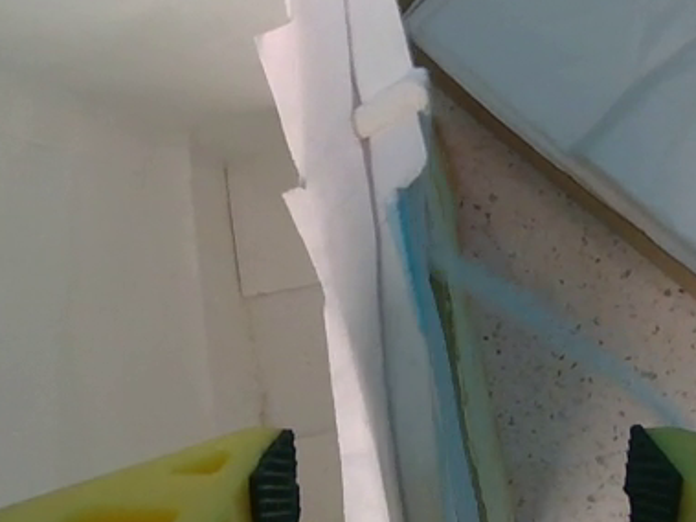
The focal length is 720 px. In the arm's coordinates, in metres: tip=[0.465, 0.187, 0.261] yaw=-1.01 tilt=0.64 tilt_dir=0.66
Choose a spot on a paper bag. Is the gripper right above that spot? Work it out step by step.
Paper bag: pixel (79, 113)
Spot straight below the gripper: (499, 358)
Error right in the image ≈ -0.139 m
Error up in the image ≈ 0.089 m
Image right, in the arm's axes = (cos(yaw), sin(yaw)) = (cos(-1.01), sin(-1.01)) = (0.532, -0.847)
Image up, in the arm's axes = (-sin(yaw), cos(yaw)) = (0.847, 0.532)
Move = error right · image right + error up · image up = -0.139 · (0.532, -0.847) + 0.089 · (0.847, 0.532) = (0.001, 0.165) m
New position = tip + move = (0.465, 0.187) + (0.001, 0.165) = (0.466, 0.352) m
Distance to move = √(0.001² + 0.165²) = 0.165 m
Lined up (within 0.02 m)? 0.165 ≥ 0.02, so no
